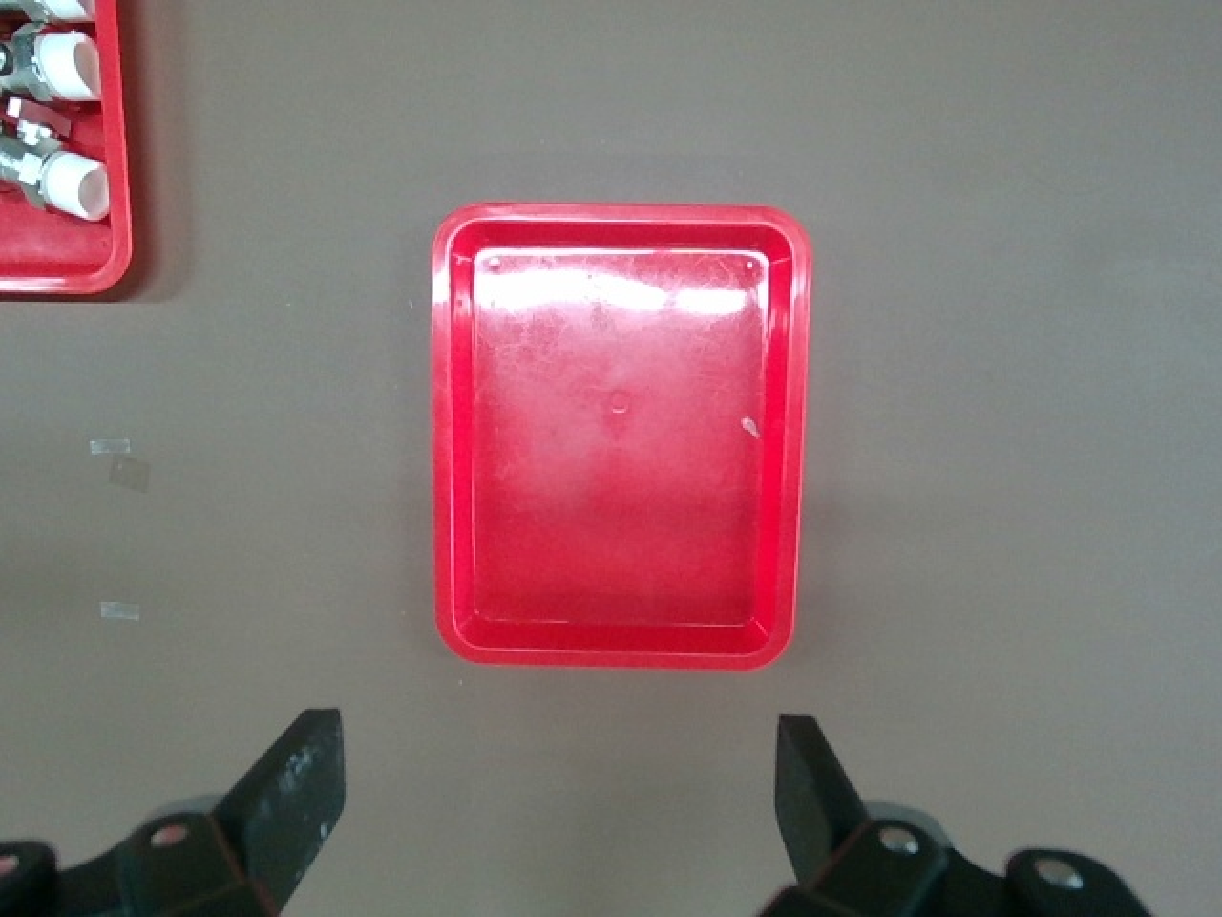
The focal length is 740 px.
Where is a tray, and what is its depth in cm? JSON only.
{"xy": [621, 342], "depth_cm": 54.7}
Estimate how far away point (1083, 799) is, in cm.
58.3
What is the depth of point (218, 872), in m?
0.10
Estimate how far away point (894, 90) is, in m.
0.52
